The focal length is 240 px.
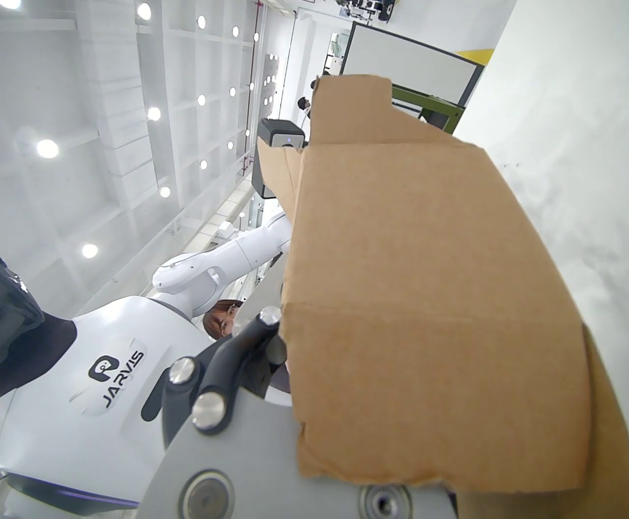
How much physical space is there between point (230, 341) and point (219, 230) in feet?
19.292

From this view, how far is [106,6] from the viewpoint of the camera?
114.58 inches

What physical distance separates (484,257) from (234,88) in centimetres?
711.3

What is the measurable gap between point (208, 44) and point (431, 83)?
5.423 meters

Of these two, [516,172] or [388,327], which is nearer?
[388,327]

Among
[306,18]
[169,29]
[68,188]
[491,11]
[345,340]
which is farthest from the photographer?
[306,18]

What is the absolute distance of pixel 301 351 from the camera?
0.056m

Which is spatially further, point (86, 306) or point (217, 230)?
point (217, 230)

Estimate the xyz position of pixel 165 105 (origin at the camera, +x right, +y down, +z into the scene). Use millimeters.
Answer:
(-2628, -2553, 4165)

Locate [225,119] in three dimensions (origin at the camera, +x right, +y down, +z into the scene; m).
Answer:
(-2.076, -3.152, 5.790)

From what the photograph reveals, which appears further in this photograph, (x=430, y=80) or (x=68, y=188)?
(x=68, y=188)

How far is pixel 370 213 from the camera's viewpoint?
0.248 feet

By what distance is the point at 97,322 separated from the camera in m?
0.341

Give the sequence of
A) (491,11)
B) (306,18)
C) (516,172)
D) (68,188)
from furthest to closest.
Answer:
(306,18)
(68,188)
(491,11)
(516,172)

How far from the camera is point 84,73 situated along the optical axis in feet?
10.331

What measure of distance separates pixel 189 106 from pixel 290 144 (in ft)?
18.855

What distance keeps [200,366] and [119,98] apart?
5224 millimetres

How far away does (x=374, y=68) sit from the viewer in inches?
49.61

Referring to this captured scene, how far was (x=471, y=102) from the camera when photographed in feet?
1.333

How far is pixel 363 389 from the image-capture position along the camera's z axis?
0.178 ft

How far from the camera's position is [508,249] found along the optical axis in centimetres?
6.6

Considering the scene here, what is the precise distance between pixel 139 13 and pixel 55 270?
14.028 ft

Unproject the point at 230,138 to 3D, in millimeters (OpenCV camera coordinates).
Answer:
(-2102, -2842, 6219)
